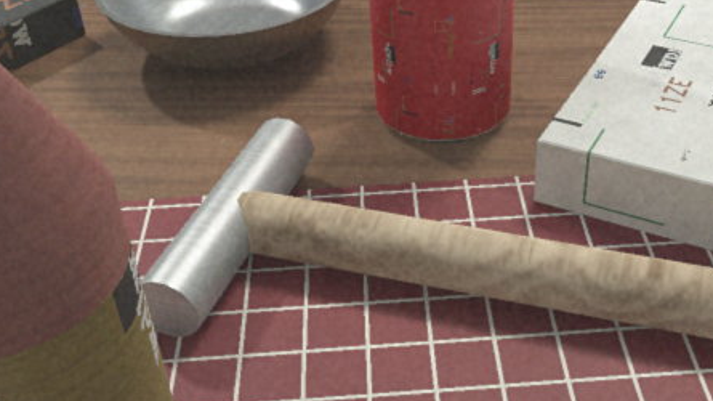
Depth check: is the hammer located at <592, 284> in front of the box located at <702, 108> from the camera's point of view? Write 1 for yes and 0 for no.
1

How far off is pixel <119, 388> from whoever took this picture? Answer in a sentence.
The camera is 9.3 inches from pixel <119, 388>.

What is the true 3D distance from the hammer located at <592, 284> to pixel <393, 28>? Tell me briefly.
roughly 5.9 inches

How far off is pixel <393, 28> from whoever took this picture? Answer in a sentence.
Its depth is about 16.7 inches.

